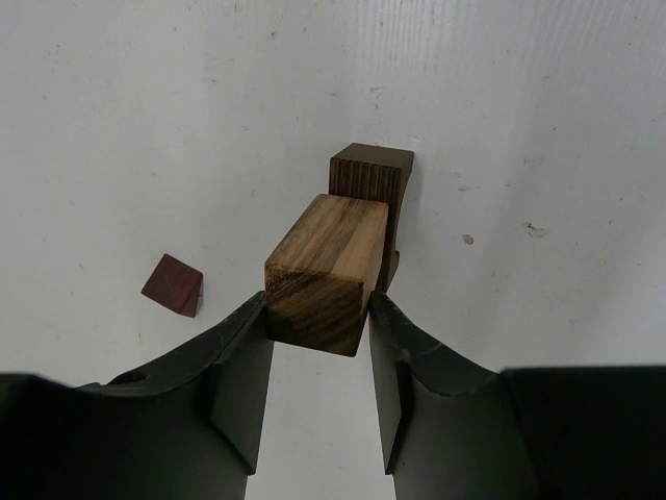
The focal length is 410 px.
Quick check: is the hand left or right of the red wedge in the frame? right
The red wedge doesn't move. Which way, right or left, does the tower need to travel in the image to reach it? left
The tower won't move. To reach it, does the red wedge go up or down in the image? up
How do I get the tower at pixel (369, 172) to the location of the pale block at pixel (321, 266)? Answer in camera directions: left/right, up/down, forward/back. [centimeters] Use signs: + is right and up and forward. [-1.8, -3.6, -4.0]
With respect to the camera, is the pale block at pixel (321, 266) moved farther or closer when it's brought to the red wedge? farther
